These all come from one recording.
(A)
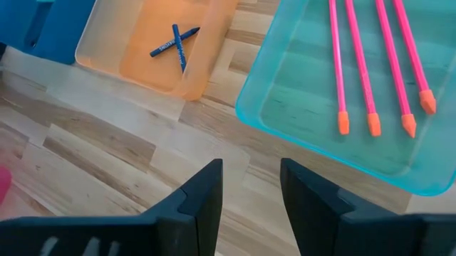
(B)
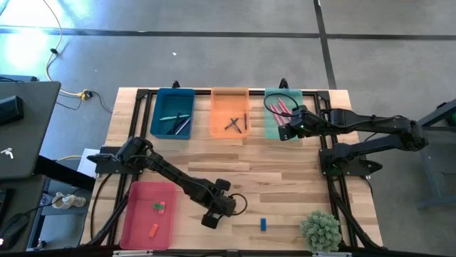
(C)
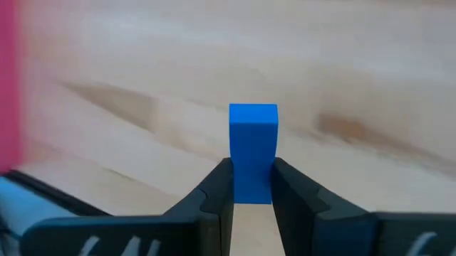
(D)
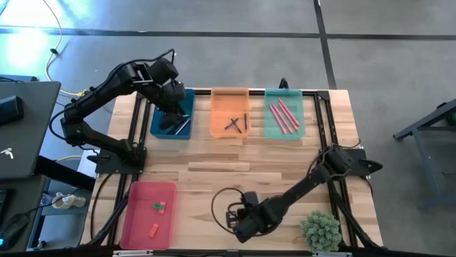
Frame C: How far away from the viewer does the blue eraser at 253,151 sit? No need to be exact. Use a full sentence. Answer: From where the picture was taken, the blue eraser at 253,151 is about 10 centimetres away.
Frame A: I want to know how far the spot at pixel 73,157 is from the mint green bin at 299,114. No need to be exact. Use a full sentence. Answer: Taking depth into account, the spot at pixel 73,157 and the mint green bin at 299,114 are 37 centimetres apart.
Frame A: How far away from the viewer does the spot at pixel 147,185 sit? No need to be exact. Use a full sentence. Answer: The spot at pixel 147,185 has a depth from the camera of 33 centimetres.
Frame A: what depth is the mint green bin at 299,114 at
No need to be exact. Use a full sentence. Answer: From the lens, the mint green bin at 299,114 is about 28 centimetres away.
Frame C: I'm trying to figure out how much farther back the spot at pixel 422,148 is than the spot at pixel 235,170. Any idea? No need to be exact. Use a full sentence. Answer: The spot at pixel 422,148 is more remote from the camera than the spot at pixel 235,170 by 3 centimetres.
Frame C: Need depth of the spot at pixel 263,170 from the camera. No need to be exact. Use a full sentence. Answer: The camera sees the spot at pixel 263,170 at a depth of 10 centimetres.
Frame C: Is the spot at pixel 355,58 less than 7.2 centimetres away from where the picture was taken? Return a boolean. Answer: false
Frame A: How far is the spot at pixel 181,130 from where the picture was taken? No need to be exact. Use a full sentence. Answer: The spot at pixel 181,130 is at a depth of 33 centimetres.
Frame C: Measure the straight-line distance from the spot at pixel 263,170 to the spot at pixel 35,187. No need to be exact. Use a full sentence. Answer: A straight line from the spot at pixel 263,170 to the spot at pixel 35,187 would be 31 centimetres long.
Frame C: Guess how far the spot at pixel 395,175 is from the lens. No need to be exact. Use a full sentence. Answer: Measured from the camera, the spot at pixel 395,175 is 14 centimetres away.
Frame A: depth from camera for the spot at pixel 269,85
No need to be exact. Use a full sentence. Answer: The depth at the spot at pixel 269,85 is 29 centimetres.
